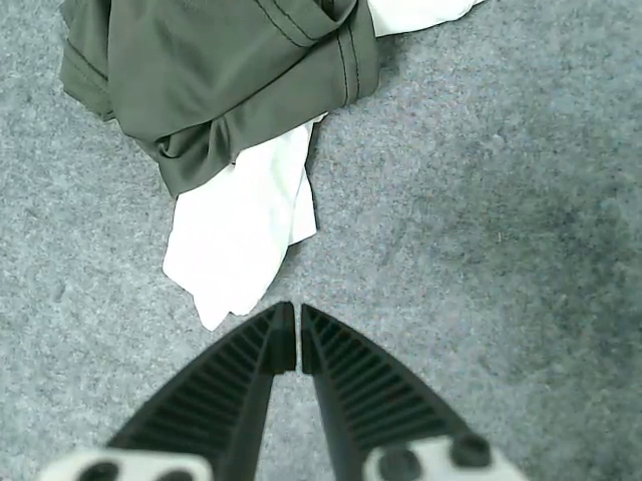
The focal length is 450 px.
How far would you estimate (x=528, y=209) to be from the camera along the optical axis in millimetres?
252

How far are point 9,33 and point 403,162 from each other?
25.5cm

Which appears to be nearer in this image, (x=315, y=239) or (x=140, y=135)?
(x=140, y=135)

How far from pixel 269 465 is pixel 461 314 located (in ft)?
0.465

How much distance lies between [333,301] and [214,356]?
15.9cm

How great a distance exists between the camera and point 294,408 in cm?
26.4

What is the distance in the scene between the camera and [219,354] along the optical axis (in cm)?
10.7

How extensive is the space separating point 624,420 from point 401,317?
0.435 ft

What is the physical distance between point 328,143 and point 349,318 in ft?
0.333

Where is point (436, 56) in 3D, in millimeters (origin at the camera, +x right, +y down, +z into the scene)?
(66, -104, 256)

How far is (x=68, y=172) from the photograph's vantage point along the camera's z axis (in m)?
0.277

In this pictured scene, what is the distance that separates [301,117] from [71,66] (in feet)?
0.413

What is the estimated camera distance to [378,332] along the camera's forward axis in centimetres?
25.9

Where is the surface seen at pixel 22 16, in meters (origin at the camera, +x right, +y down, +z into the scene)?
(-0.183, -0.139, 0.277)

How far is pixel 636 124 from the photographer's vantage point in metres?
0.247

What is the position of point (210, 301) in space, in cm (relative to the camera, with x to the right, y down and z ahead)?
(-5.9, 3.2, 24.3)

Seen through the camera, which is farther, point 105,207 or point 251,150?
point 105,207

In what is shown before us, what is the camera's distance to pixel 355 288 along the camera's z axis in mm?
260

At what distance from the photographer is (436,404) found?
0.294ft

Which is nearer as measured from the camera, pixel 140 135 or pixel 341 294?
pixel 140 135

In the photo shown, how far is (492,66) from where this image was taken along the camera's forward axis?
0.253m
